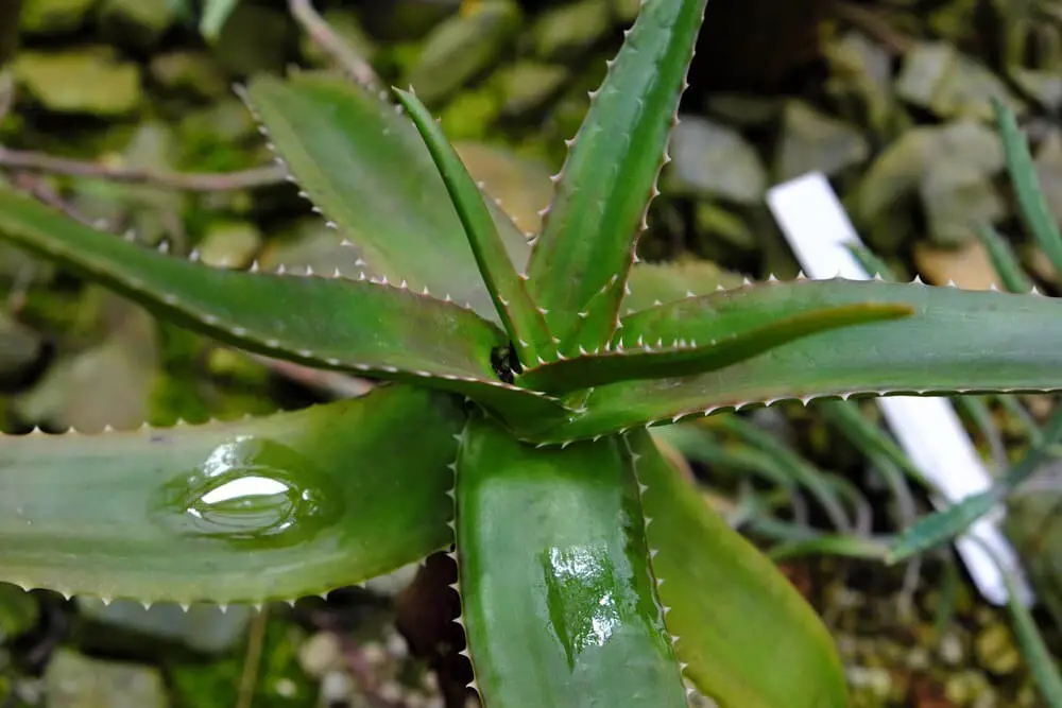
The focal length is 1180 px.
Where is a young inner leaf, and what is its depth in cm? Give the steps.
Position in the image: (484, 242)
Opposite edges: (412, 93), (542, 357)
Size in the image = √((542 − 412)² + (357 − 93)²) = 294 px
Physical size ≈ 6.3 cm
Depth = focal length × physical size ÷ size in the image = 1180 × 6.3 ÷ 294 = 25.3 cm
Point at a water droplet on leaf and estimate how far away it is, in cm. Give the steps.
Position in the image: (250, 496)
Opposite edges: (154, 498), (339, 496)
Size in the image = √((339 − 154)² + (498 − 496)²) = 185 px
Physical size ≈ 4.1 cm
Depth = focal length × physical size ÷ size in the image = 1180 × 4.1 ÷ 185 = 26.2 cm
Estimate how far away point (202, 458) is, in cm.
26.4
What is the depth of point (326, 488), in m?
0.27
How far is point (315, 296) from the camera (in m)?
0.24
